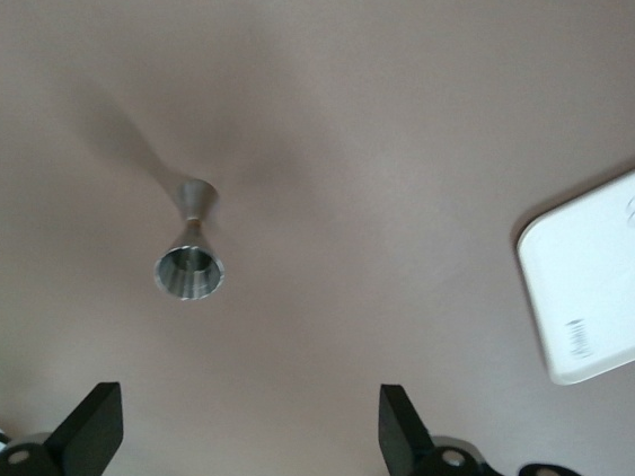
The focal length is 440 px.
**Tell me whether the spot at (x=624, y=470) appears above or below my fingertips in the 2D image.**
below

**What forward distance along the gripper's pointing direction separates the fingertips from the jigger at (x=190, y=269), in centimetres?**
17.6 cm

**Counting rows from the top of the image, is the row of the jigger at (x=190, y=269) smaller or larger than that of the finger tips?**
smaller

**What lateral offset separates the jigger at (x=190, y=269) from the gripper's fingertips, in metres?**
0.057 m to the left

